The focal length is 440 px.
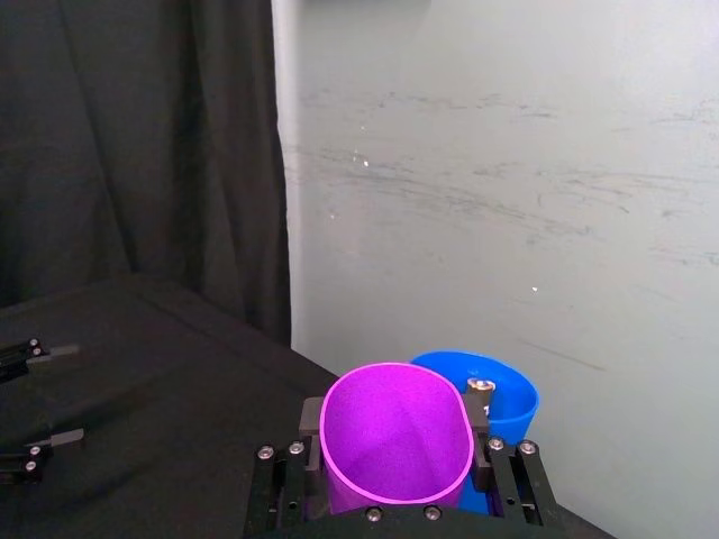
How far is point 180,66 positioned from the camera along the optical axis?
714 millimetres

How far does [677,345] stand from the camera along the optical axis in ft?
1.720

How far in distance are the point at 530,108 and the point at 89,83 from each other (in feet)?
2.047

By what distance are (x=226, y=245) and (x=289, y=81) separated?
1.098 ft

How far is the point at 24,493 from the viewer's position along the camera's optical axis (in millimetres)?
364

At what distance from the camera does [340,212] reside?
841 millimetres

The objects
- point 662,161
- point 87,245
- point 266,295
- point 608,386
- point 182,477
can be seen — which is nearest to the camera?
point 182,477

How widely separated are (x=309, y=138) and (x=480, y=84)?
0.356 m

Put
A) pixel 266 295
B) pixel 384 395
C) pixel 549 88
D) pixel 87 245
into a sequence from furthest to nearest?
pixel 266 295, pixel 87 245, pixel 549 88, pixel 384 395

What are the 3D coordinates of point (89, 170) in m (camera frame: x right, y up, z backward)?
(-0.420, 0.156, -0.684)

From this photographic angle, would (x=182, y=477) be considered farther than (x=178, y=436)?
No

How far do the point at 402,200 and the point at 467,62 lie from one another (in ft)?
0.753

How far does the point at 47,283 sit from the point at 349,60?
1.994 feet

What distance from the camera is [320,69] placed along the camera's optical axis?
76.7cm

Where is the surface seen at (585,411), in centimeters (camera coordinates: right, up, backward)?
(32.6, -20.3, -63.0)

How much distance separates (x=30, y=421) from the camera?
440 millimetres

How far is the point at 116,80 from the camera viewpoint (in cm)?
66.3

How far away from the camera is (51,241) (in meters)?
0.686

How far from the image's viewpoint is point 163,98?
0.713 meters

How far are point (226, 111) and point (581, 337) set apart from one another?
2.228ft

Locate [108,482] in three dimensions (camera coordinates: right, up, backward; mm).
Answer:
(-214, -182, -375)

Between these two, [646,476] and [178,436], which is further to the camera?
[646,476]

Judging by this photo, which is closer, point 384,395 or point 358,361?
point 384,395
